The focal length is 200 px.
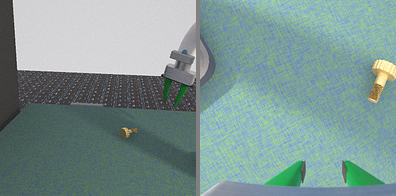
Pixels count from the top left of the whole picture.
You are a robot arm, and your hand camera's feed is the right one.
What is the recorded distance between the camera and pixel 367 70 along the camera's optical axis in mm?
290

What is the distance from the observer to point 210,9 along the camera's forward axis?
27.0 cm

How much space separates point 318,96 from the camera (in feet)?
0.927

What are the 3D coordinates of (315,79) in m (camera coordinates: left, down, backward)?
(-0.025, -0.026, -0.283)

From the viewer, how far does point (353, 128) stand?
0.286 meters

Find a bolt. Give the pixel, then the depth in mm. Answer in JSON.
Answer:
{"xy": [383, 74], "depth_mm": 265}

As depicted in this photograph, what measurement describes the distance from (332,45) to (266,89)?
0.379ft

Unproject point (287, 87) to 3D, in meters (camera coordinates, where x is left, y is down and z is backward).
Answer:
(0.014, -0.015, -0.279)

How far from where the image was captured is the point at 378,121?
29.0 centimetres

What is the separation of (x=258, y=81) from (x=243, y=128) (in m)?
0.069

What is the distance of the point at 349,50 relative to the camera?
28.8 centimetres

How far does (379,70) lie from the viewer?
26.6cm

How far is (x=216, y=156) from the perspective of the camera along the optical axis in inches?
10.52
